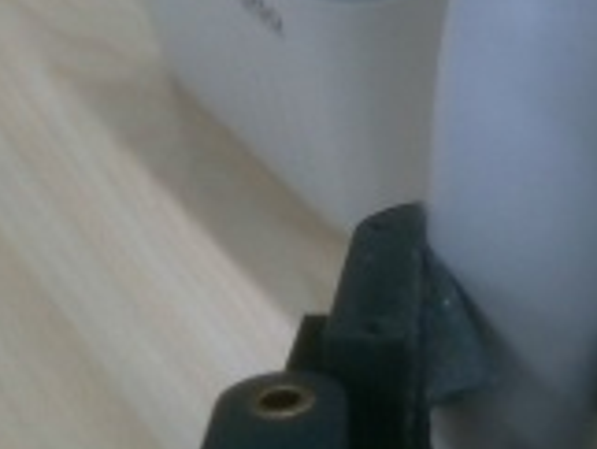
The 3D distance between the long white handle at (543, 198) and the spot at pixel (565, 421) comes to 0.027 meters.
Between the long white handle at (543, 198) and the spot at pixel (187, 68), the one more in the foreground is the long white handle at (543, 198).
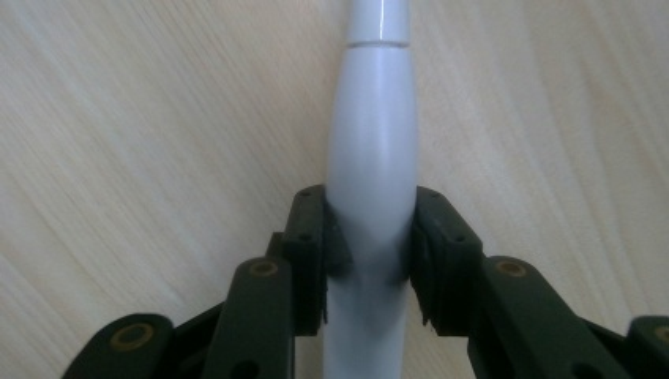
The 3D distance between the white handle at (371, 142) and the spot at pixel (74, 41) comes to 0.107 meters.
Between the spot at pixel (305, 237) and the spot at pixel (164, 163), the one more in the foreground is the spot at pixel (305, 237).
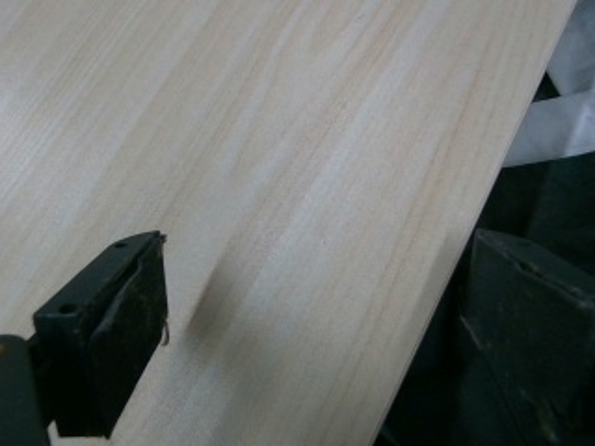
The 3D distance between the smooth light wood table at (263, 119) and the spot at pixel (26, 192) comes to 0.093 meters.
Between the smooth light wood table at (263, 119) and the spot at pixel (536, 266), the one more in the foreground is the spot at pixel (536, 266).
